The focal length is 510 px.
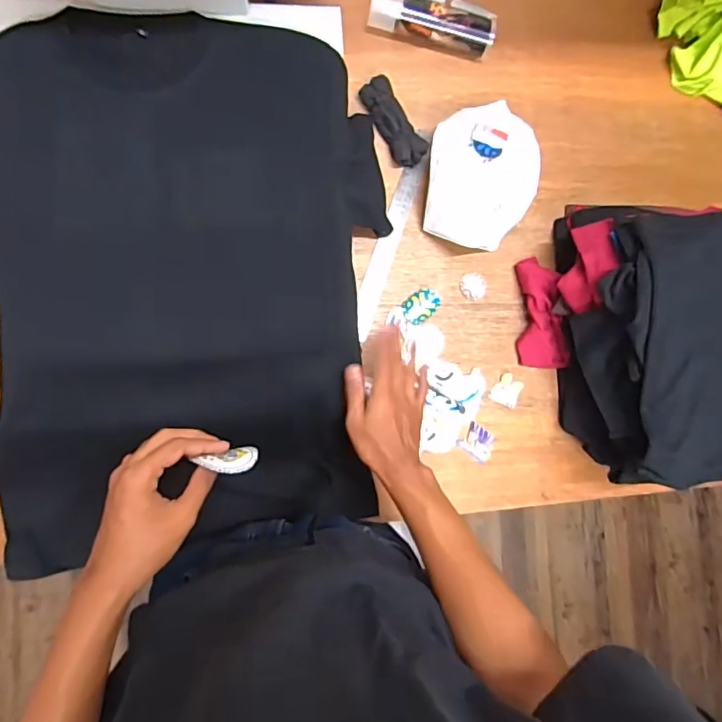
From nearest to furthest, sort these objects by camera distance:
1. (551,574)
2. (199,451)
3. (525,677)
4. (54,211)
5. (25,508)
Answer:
(525,677)
(199,451)
(54,211)
(25,508)
(551,574)

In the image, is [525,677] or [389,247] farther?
[389,247]

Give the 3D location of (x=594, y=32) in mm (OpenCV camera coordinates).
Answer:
(370, -521, 803)

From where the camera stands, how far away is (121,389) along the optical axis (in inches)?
25.42

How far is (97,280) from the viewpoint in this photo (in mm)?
611

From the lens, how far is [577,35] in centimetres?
80.3

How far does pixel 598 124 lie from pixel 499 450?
20.65 inches

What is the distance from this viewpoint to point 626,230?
63.4cm

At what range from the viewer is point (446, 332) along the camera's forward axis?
29.57 inches

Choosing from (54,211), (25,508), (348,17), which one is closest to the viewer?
(54,211)

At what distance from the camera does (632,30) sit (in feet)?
2.622

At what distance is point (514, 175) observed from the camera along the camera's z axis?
74.2 centimetres

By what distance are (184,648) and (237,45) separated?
2.107 ft

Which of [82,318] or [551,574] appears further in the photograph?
[551,574]

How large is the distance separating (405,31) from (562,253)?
1.285 ft

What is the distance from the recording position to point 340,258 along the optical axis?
0.641m

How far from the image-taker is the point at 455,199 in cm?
72.0

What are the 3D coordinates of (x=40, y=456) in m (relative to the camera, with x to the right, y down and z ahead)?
(-0.389, 0.116, 0.614)

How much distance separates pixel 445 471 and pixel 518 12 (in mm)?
714

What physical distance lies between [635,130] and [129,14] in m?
0.731

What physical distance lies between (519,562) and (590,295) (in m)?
1.163

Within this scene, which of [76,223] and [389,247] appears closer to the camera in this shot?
[76,223]

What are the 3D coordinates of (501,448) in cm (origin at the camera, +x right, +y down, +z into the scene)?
(20.4, 12.8, 74.8)
